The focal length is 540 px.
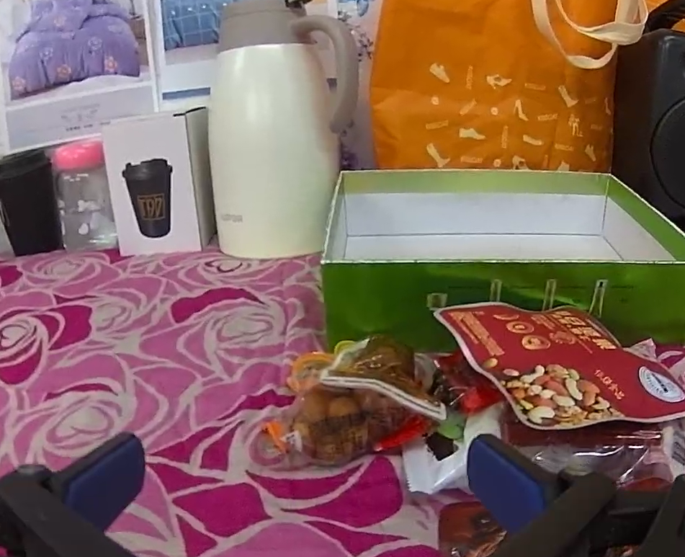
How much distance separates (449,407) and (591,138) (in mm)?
412

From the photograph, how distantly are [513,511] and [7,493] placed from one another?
0.324ft

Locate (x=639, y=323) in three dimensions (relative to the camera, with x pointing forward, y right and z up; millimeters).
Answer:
(325, 202, -28)

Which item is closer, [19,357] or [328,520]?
[328,520]

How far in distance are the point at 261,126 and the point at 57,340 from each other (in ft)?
0.84

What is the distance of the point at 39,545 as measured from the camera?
64 millimetres

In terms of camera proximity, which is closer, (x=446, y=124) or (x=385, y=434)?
(x=385, y=434)

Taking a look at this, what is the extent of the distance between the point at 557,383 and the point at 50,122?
600mm

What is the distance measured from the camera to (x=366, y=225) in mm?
520

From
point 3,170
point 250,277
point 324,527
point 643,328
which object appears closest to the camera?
point 324,527

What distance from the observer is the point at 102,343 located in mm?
355

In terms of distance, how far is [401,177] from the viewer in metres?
0.50

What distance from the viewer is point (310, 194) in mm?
494

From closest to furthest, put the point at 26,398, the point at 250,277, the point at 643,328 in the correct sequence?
the point at 26,398
the point at 643,328
the point at 250,277

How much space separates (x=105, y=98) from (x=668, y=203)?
0.61 m

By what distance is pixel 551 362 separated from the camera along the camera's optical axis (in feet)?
0.76

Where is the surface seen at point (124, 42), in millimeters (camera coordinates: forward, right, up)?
(532, -244, 272)

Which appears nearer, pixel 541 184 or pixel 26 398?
pixel 26 398

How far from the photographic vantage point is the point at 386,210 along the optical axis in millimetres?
512

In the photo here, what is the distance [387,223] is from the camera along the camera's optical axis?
0.52 meters

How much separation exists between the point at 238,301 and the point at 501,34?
356 mm

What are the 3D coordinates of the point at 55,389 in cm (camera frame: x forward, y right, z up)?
(30.3, -18.3, -6.9)

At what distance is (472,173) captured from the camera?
491 mm
